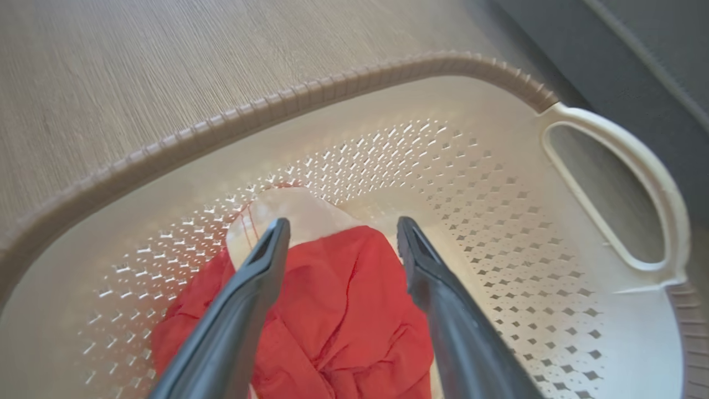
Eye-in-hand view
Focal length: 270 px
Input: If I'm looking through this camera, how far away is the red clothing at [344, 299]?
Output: 20.3 centimeters
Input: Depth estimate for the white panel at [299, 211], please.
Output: 19.7 centimeters
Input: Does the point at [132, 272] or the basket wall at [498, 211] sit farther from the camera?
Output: The basket wall at [498, 211]
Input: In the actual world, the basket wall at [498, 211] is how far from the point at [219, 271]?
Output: 20.9 centimeters
